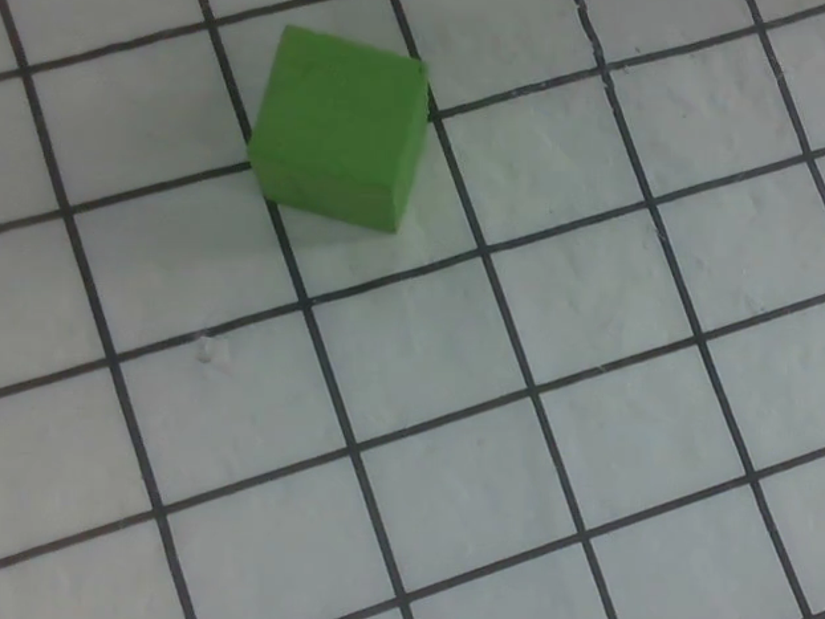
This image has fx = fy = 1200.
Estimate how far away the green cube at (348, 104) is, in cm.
31.2
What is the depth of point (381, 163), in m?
0.28
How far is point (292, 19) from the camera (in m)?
0.33
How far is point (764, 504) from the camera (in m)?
0.32
